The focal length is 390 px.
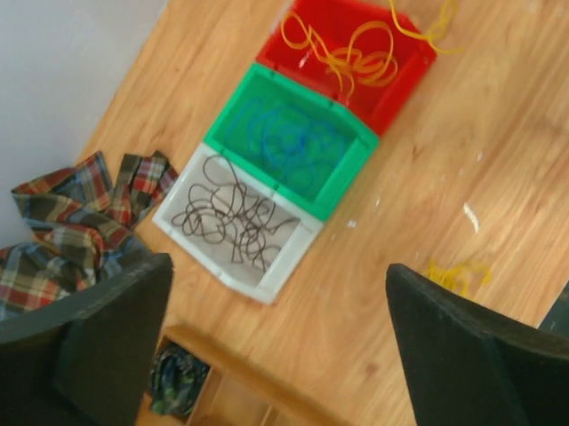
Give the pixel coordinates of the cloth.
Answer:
[65, 231]

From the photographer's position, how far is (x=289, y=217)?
0.499 meters

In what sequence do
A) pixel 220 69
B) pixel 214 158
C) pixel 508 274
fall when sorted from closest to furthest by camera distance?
pixel 508 274 → pixel 214 158 → pixel 220 69

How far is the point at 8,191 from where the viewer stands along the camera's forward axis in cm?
59.7

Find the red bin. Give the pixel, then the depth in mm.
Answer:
[388, 99], 449 mm

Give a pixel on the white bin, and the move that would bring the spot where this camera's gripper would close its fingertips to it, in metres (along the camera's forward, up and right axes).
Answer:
[294,262], offset (0.317, -0.040, 0.015)

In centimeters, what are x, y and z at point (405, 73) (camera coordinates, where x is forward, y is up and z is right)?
(44.6, 16.2, 14.0)

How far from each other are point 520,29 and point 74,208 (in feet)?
2.207

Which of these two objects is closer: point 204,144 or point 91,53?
point 204,144

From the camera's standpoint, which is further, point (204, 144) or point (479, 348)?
point (204, 144)

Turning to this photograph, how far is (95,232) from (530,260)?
57.0 centimetres

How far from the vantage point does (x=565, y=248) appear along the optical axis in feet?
1.314

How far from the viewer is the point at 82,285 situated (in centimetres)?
56.5

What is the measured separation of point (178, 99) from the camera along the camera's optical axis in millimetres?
614

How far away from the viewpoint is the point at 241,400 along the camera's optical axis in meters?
0.488

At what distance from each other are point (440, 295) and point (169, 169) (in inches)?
21.33

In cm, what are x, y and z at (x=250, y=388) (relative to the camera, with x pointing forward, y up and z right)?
(44.1, -20.3, -4.0)

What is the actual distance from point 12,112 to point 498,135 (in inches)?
25.66

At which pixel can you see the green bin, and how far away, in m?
[333, 190], 0.457 m

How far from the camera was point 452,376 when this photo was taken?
91 millimetres

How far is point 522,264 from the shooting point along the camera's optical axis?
1.350ft
